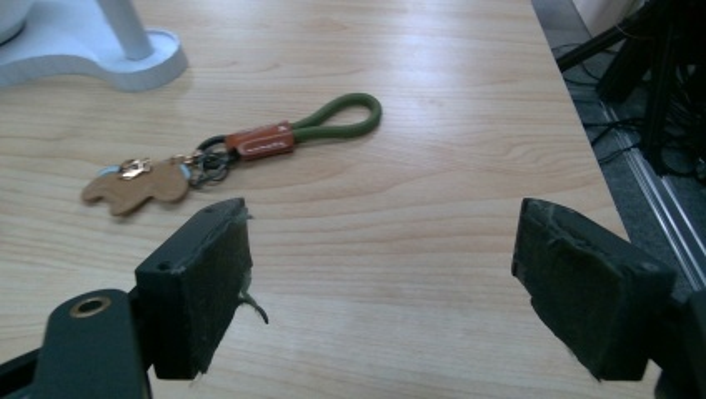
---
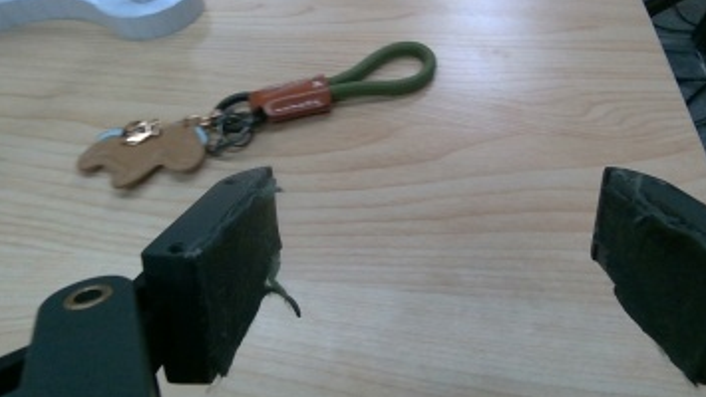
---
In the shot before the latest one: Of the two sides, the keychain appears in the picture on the left.
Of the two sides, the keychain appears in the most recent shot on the left.
